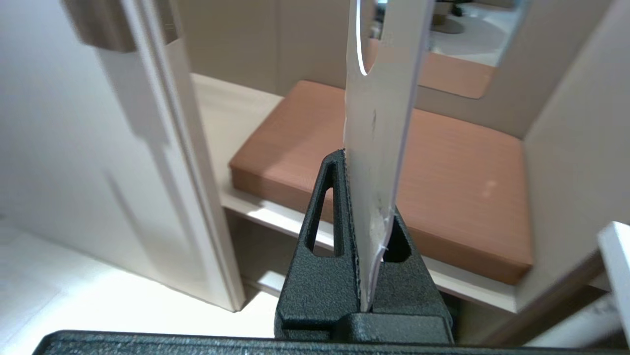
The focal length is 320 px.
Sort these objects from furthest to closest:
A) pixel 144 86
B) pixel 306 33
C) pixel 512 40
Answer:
pixel 306 33
pixel 512 40
pixel 144 86

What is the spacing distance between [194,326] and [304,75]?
0.855 meters

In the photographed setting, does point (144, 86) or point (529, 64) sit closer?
point (144, 86)

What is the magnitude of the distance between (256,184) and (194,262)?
0.276 meters

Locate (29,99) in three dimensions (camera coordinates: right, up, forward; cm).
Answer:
(-52.9, 15.0, 58.6)

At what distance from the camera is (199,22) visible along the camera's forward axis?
39.97 inches

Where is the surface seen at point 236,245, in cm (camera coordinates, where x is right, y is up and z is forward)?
(-26.9, -22.2, 107.6)

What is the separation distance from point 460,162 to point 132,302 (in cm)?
106.2

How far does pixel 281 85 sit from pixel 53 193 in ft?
2.365

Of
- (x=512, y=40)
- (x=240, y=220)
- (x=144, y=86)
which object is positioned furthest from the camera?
(x=240, y=220)

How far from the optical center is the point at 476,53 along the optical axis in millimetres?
810

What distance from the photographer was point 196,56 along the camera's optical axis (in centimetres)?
111.6

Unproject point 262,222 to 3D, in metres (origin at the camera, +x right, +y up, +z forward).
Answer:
(-0.127, -0.102, 0.762)

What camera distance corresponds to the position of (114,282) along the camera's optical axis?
1.043m

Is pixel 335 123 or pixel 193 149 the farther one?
pixel 335 123

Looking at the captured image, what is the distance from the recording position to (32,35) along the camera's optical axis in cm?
46.9

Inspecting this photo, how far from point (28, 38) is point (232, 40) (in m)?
0.614

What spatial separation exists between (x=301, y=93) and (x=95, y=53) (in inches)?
22.75

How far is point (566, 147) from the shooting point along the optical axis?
64.0cm

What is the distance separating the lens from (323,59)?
3.147 feet

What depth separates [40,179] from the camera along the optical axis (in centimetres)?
81.3

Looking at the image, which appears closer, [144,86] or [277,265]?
[144,86]

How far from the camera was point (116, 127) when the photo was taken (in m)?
0.547
